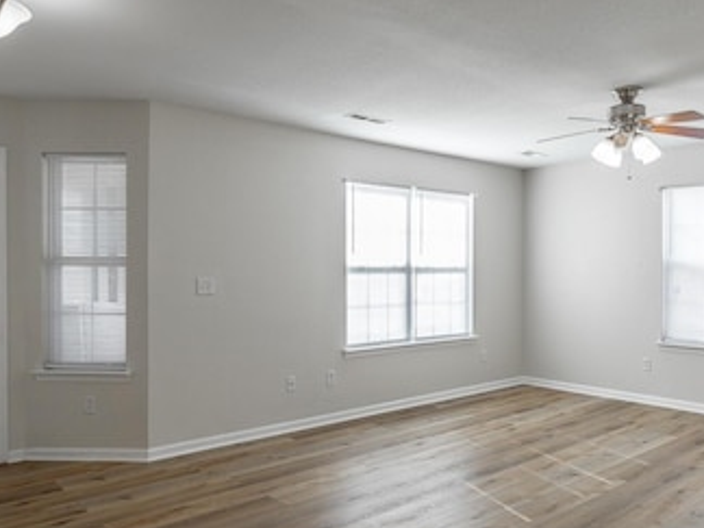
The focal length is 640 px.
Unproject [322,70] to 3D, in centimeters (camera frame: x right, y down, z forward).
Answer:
(-15, -115, 392)

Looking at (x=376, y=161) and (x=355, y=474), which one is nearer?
(x=355, y=474)

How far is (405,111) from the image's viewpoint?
481cm

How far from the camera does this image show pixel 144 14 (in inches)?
128

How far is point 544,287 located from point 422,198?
1.83 meters

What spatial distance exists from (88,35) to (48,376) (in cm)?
250

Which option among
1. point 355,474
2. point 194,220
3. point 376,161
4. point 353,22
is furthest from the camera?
point 376,161

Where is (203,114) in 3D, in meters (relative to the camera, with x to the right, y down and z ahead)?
(-1.07, -1.11, 5.05)

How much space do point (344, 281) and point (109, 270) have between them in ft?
6.09

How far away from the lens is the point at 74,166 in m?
4.99

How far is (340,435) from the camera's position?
17.0 feet

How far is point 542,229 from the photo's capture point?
23.0 ft

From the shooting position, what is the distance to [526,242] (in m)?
7.19

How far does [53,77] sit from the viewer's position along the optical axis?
4.35 meters

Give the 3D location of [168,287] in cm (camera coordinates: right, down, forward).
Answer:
(-128, 18, 488)

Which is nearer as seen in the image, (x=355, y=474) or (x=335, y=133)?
(x=355, y=474)

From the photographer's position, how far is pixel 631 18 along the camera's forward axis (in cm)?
290

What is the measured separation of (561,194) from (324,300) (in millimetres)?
2982

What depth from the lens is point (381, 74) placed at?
3950 mm

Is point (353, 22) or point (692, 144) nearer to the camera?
point (353, 22)

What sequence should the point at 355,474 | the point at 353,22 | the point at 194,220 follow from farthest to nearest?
the point at 194,220
the point at 355,474
the point at 353,22

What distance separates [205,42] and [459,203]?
3.71 meters

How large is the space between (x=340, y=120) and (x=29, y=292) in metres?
2.56
